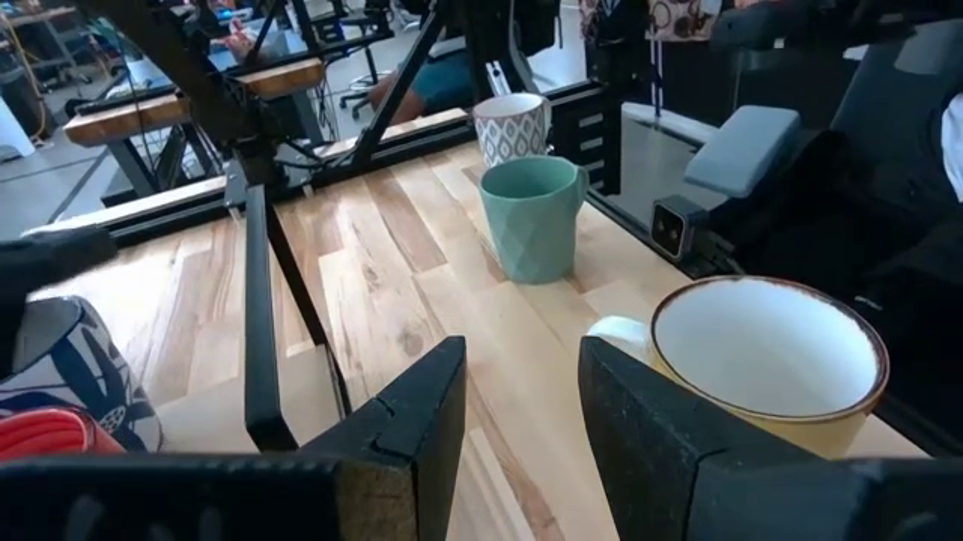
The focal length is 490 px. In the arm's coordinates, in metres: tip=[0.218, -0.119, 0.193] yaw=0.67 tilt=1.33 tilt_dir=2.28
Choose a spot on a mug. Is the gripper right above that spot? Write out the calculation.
Mug: at (750, 338)
Where the gripper would land: below the picture
Gap right in the picture: about 0.109 m
Gap up in the picture: about 0.107 m
Picture right, in the arm's axes = (cos(yaw), sin(yaw)) = (cos(0.67), sin(0.67)) = (0.784, 0.621)
Picture up, in the arm's axes = (-sin(yaw), cos(yaw)) = (-0.621, 0.784)
Move = gap right * picture right + gap up * picture up = 0.109 * (0.784, 0.621) + 0.107 * (-0.621, 0.784) = (0.019, 0.152) m
New position = tip + move = (0.218, -0.119) + (0.019, 0.152) = (0.237, 0.033) m
Length of the move = sqrt(0.019^2 + 0.152^2) = 0.153 m
Lined up (within 0.02 m)? 0.153 >= 0.02, so no
